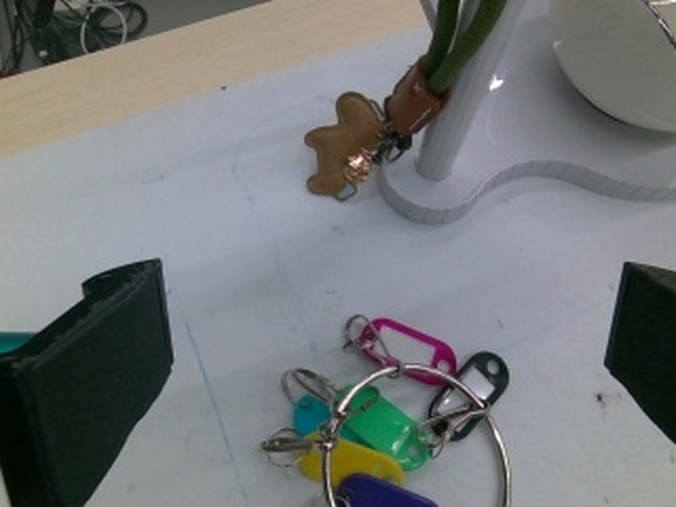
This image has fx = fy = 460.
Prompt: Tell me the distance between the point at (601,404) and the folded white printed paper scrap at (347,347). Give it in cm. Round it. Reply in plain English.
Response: There isn't a folded white printed paper scrap in this view.

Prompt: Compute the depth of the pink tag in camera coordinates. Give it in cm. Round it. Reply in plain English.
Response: In camera coordinates, the pink tag has a depth of 22 centimetres.

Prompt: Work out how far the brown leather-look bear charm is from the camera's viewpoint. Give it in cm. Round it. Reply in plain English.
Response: From the lens, the brown leather-look bear charm is about 25 centimetres away.

